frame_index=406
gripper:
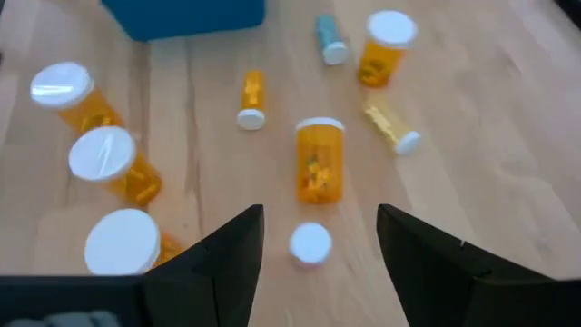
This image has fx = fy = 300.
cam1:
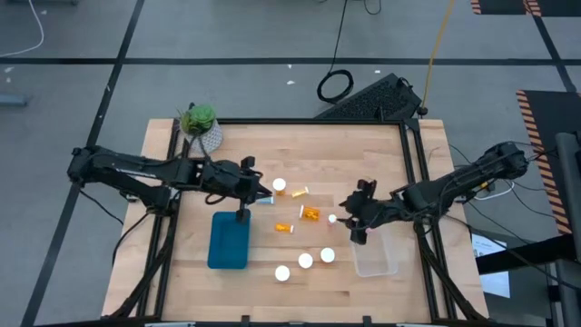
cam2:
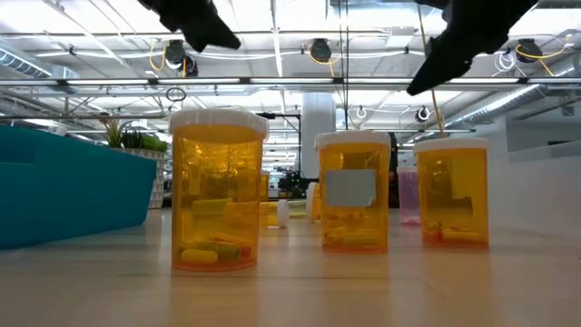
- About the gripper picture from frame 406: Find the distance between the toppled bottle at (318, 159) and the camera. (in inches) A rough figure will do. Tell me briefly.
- About 10 inches from the camera.
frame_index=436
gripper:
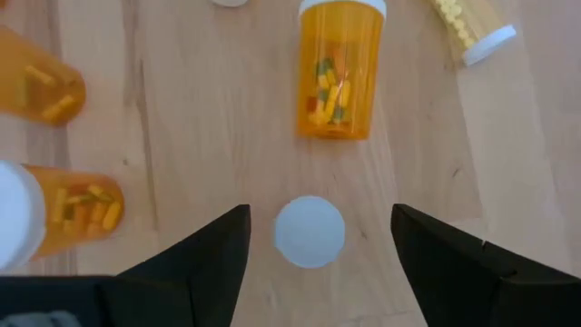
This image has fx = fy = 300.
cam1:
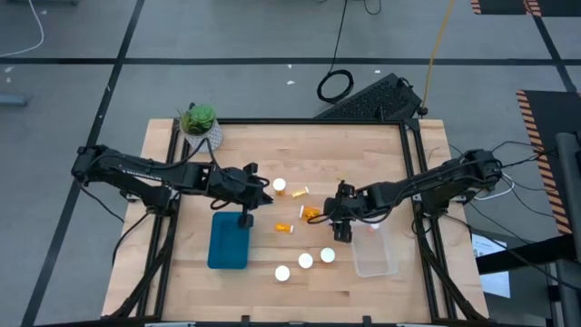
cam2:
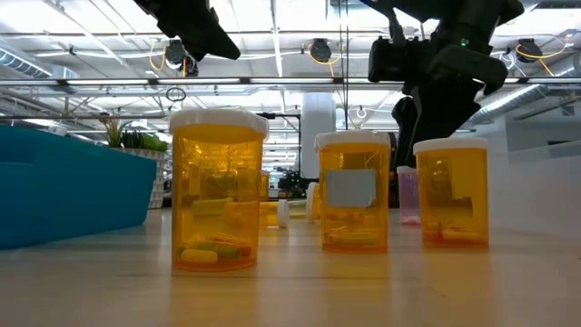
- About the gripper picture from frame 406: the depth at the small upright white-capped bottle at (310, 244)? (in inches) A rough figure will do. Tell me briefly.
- The camera is 7 inches from the small upright white-capped bottle at (310, 244).
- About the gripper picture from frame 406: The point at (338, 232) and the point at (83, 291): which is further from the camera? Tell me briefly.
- The farther one is the point at (338, 232).
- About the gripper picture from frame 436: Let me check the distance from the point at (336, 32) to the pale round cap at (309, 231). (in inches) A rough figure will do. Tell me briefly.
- Close to 4 inches.
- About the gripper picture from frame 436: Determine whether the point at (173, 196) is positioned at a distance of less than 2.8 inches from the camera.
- no
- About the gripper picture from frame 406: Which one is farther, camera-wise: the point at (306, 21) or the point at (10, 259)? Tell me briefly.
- Looks like the point at (306, 21).
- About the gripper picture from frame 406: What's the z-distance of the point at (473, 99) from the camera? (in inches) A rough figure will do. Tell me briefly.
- Somewhere near 13 inches.
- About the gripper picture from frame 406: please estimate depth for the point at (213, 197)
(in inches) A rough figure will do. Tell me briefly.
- The depth is 11 inches.
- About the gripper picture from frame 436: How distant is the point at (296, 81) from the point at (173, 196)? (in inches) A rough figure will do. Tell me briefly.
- It comes to 4 inches.
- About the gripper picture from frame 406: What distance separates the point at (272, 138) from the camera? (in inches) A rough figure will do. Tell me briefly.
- Roughly 12 inches from the viewpoint.
